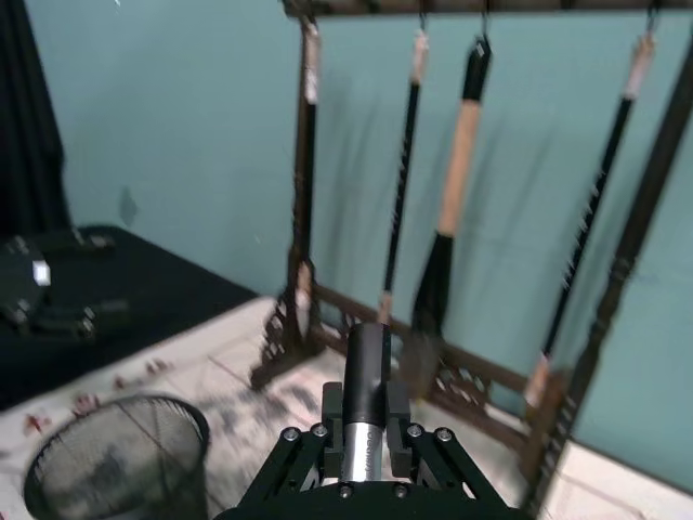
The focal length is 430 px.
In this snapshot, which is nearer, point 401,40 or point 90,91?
point 401,40

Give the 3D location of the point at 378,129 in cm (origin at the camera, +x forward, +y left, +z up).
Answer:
(41.9, -3.4, 12.8)

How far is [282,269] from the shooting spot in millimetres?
555

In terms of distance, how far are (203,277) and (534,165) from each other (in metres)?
0.40

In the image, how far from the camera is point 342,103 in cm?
43.3

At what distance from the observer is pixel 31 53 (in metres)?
0.72

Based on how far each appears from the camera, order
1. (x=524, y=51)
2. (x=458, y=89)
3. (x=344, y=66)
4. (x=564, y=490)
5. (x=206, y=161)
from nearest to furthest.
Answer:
1. (x=564, y=490)
2. (x=524, y=51)
3. (x=458, y=89)
4. (x=344, y=66)
5. (x=206, y=161)

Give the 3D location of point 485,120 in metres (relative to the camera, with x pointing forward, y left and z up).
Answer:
(0.360, -0.120, 0.118)

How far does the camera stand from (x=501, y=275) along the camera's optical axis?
1.295ft

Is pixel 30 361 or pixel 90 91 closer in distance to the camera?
pixel 30 361

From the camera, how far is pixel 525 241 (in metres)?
0.37

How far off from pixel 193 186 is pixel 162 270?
0.14m

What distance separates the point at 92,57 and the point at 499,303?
26.78 inches

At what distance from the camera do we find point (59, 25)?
2.186ft

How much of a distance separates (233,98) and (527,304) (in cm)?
40.4

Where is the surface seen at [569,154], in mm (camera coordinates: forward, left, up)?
(333, -177, 83)

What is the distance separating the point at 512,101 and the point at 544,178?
6.8cm

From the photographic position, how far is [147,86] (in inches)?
23.40

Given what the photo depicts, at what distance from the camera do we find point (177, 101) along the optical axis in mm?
571

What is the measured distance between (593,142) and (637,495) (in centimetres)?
26.1

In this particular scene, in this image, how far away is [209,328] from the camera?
44.7cm

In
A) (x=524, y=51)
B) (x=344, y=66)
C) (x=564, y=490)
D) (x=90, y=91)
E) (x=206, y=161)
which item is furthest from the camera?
(x=90, y=91)

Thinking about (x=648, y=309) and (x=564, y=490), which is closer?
(x=564, y=490)
